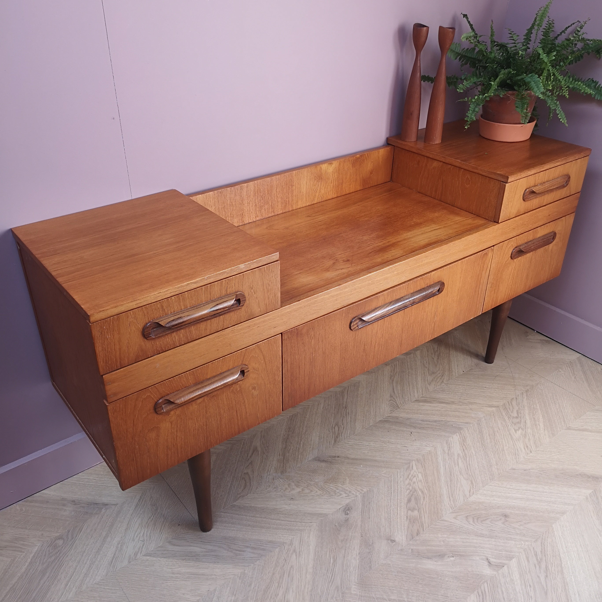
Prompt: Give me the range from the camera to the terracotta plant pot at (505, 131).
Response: 239 cm

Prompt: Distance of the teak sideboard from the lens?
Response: 191 cm

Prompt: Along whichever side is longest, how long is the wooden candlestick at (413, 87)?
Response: 31 cm

